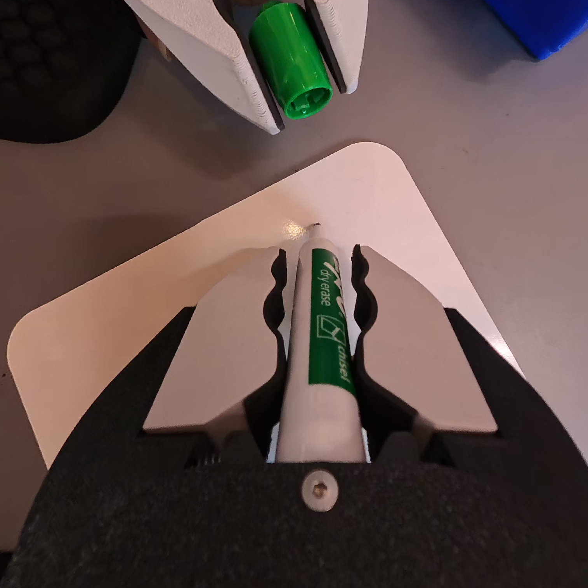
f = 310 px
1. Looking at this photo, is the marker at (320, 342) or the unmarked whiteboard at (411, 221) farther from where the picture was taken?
The unmarked whiteboard, I'd say.
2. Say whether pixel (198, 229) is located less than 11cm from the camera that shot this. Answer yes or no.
No
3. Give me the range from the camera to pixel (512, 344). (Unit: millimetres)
147mm.
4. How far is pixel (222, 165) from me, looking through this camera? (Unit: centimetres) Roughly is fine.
17cm from the camera.
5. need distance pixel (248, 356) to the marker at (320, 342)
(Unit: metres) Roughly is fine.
roughly 0.02m
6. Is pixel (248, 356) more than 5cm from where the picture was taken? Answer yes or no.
Yes
